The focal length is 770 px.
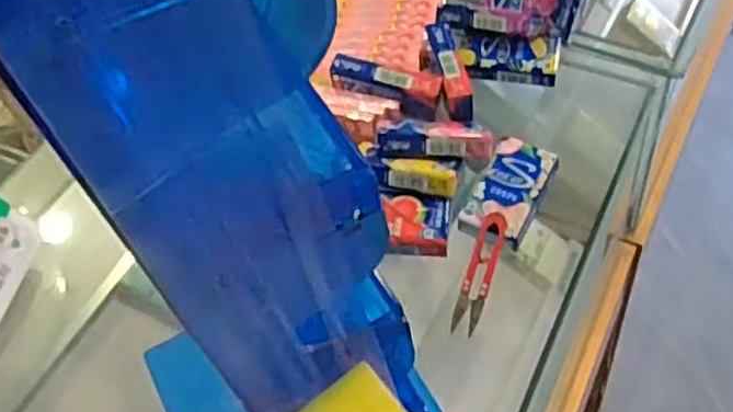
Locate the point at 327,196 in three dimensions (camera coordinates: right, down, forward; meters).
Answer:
(-0.014, -0.004, 0.309)

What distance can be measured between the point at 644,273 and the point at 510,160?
0.991 meters

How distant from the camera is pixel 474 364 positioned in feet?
2.706

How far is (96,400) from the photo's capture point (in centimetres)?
67.9

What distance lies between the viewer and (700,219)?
150.8cm

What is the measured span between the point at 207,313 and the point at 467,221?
0.308 m

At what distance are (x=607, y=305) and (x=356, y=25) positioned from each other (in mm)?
439

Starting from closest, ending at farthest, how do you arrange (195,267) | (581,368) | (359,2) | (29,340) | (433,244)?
(195,267)
(433,244)
(29,340)
(359,2)
(581,368)

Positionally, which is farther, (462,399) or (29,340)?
(462,399)

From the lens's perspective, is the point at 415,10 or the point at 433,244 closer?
the point at 433,244

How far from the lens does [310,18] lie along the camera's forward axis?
0.242 m

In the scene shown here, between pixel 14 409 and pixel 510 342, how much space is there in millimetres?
462

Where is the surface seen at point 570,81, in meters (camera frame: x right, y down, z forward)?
(0.251, -0.153, 0.920)

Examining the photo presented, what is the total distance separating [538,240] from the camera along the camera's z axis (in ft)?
2.811

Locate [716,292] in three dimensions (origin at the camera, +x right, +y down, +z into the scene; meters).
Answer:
(0.702, 0.175, 1.461)

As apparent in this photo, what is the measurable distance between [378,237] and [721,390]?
1245 mm

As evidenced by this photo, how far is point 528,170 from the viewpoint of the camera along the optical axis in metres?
0.609

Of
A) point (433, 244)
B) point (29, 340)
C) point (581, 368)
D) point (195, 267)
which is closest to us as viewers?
point (195, 267)

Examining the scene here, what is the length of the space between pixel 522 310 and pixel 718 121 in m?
0.965

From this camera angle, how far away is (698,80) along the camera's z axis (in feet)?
3.378

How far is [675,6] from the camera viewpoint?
3.376 feet

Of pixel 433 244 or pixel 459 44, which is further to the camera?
pixel 459 44

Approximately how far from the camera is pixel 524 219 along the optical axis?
23.15 inches
